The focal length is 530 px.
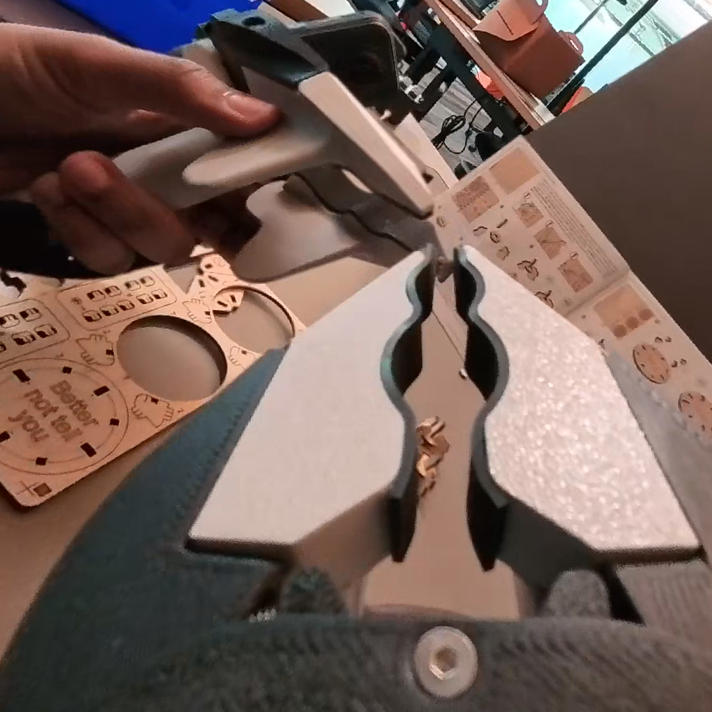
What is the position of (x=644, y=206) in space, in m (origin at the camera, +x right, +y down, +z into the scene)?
(0.278, -0.144, 0.449)

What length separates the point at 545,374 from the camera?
0.282 ft

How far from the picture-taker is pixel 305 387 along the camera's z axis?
0.091 meters

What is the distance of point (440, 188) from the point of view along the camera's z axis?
74.9 cm

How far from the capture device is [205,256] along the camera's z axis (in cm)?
35.5

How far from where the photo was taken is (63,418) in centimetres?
24.6

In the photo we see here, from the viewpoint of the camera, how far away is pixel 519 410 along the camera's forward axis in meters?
0.081

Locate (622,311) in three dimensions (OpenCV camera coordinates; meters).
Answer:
(0.234, -0.041, 0.421)

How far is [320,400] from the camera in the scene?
3.47 inches

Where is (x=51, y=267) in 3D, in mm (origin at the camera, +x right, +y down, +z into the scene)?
(-108, -36, 217)

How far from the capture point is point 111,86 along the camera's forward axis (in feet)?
0.600

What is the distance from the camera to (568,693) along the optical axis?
0.049m
